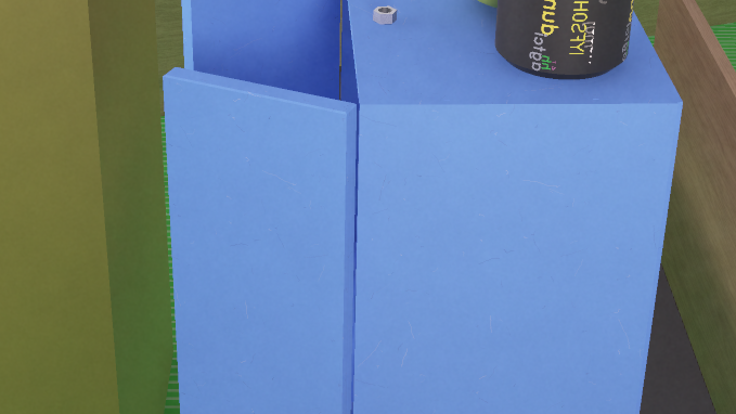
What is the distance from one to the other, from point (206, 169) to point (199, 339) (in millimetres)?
123

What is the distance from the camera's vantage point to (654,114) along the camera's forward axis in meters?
0.836

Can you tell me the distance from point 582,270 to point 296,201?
17.5 cm

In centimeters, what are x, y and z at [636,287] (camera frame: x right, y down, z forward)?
(16.0, 4.8, 89.2)

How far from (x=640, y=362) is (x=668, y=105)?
17.5cm

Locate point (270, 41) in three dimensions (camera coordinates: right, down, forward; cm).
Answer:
(-6.7, -11.3, 102.6)

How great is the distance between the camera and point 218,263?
0.900 m

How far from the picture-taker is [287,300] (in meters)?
0.892

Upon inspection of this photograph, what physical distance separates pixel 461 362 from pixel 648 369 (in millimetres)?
924

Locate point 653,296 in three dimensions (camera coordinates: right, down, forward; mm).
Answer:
(171, 54, 900)

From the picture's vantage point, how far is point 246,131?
0.847m

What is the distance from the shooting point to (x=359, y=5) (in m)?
0.950

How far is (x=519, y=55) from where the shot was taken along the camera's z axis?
85.7 cm

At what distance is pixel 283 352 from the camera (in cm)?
91.2

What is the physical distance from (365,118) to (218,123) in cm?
8.7

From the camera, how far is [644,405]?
1.724 m

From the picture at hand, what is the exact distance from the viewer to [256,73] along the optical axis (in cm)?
103.1
